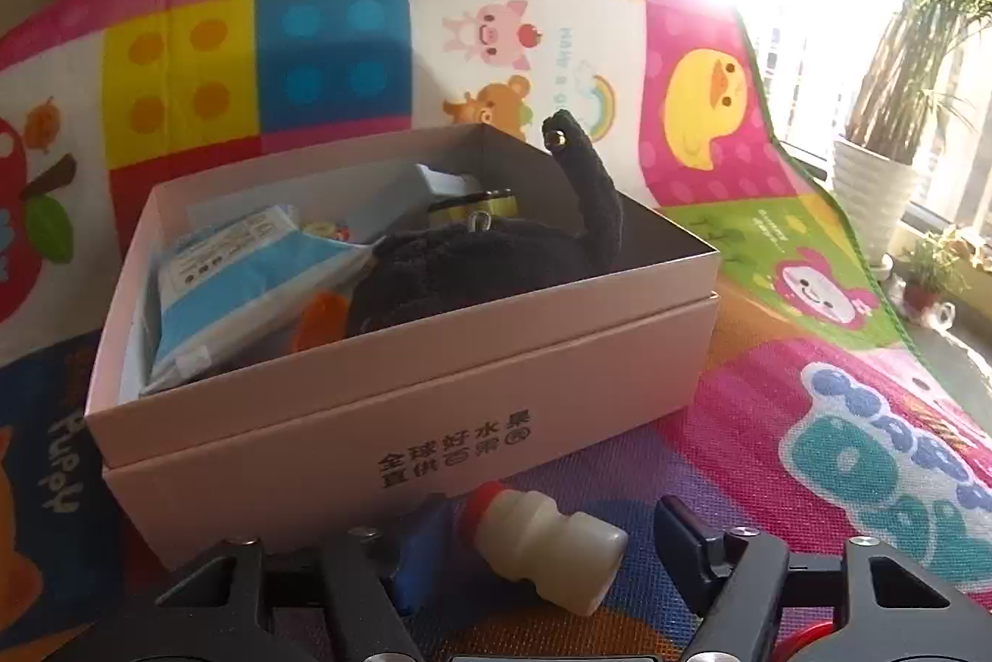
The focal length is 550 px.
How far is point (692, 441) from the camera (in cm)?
20.3
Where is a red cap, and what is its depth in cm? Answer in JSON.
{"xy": [484, 493], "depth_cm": 15.3}
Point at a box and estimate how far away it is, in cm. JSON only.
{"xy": [289, 450], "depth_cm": 12.8}
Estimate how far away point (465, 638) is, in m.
0.137
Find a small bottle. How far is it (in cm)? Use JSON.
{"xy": [571, 556], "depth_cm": 13.5}
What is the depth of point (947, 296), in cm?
136.0
